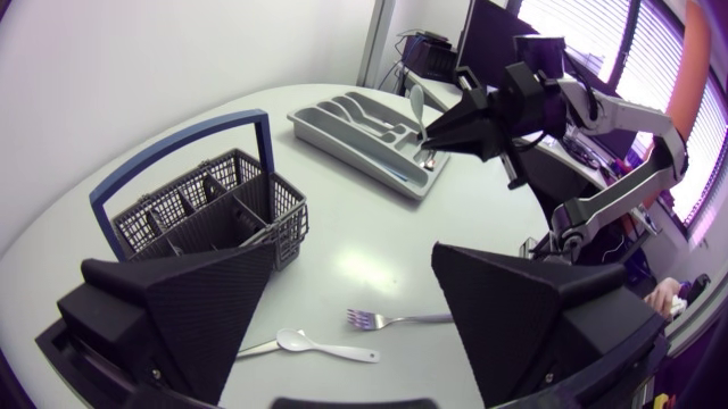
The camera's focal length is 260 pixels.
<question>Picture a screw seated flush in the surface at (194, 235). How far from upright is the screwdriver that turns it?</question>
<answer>87°</answer>
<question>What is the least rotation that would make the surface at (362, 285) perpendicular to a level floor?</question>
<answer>90°</answer>
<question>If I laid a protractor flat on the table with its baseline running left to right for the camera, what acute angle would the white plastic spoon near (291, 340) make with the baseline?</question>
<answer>8°</answer>
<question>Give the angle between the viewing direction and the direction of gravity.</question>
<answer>46°</answer>
